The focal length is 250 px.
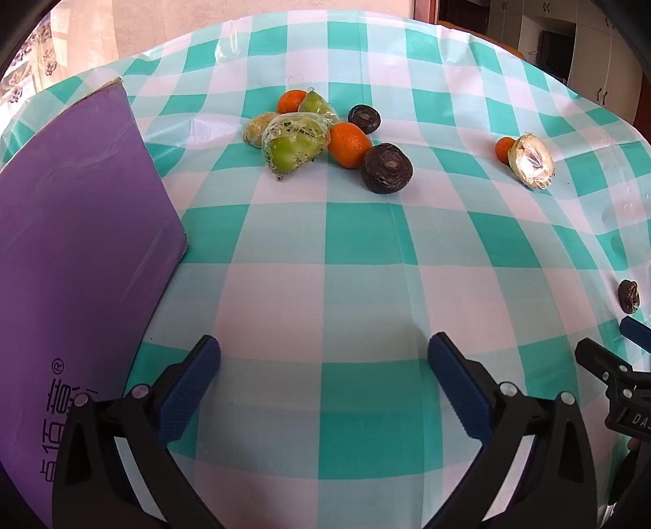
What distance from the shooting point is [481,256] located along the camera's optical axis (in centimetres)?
14.9

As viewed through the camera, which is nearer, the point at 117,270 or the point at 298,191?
the point at 117,270

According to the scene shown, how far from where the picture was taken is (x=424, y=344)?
4.51 inches

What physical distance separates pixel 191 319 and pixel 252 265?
4.9 centimetres

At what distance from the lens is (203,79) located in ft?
0.836

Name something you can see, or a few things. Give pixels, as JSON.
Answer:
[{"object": "purple box", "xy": [81, 228]}]

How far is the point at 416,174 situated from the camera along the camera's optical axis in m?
0.204

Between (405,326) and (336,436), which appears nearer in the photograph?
(336,436)

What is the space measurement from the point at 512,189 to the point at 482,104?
15.4 centimetres

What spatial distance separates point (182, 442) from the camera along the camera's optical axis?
8.3 cm

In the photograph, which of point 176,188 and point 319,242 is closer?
point 319,242

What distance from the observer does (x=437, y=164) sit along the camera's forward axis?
0.219 meters

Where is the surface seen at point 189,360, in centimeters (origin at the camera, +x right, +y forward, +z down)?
(-5.3, 8.4, 3.7)

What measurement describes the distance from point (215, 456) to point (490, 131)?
430mm

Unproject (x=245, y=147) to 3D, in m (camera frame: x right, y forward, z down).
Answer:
(-0.086, 0.241, -0.132)

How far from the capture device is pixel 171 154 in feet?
0.760

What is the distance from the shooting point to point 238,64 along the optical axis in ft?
0.826

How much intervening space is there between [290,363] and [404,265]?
85mm
